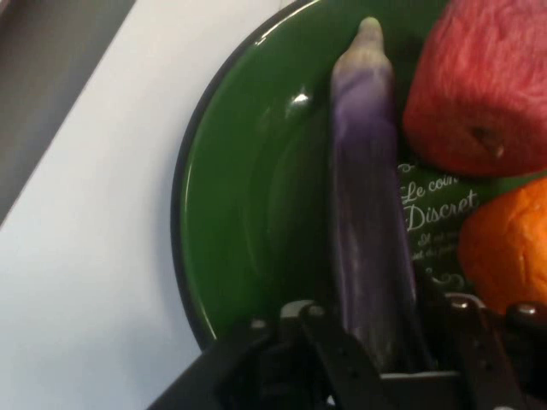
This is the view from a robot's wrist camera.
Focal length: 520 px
What is the depth value of point x=88, y=353, in inches? A rough figure will do. Tell me briefly.
=> About 9 in.
Depth check: which is nearer the camera, point x=279, y=222 or the long purple toy eggplant at x=367, y=205? Tell me briefly.
=> The long purple toy eggplant at x=367, y=205 is nearer.
What distance separates point x=396, y=305 from point x=183, y=311, in inches? A rough figure will do. Tell me briefly.
=> 4 in or so.
